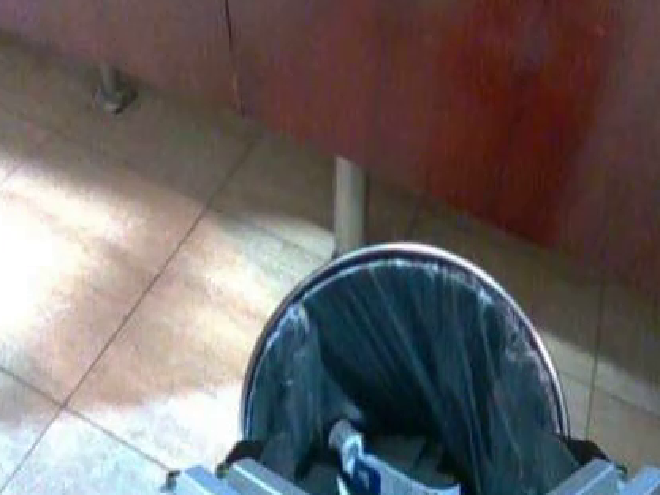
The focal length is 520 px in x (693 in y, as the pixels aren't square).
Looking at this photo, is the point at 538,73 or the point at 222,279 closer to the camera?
the point at 538,73

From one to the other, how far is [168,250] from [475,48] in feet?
1.696

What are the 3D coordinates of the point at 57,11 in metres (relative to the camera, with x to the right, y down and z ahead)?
(-0.336, -0.219, 0.688)

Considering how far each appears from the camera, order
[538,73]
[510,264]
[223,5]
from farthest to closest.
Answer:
[510,264]
[223,5]
[538,73]

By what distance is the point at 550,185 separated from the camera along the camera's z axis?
47.8cm

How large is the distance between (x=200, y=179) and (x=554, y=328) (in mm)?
575

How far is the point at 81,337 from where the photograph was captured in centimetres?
71.5

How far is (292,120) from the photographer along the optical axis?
593 millimetres

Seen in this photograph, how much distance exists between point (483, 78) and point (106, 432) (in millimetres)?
528

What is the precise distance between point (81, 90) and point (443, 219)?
677mm

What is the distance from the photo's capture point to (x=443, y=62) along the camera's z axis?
47.1cm

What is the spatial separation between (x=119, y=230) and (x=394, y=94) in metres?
0.492

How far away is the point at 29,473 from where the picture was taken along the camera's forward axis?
0.624 m

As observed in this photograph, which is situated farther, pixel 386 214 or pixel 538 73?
pixel 386 214

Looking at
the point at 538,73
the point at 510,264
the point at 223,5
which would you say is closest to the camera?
the point at 538,73

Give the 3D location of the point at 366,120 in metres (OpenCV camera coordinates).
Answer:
(0.039, -0.099, 0.545)

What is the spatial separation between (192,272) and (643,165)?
587mm

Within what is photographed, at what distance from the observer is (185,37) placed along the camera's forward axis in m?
0.604

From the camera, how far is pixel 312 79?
0.550m

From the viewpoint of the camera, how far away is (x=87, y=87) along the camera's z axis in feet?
3.264

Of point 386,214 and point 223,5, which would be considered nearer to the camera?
point 223,5

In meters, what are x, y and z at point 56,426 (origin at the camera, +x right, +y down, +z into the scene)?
(-0.329, 0.163, 0.652)

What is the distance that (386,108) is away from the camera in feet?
1.724
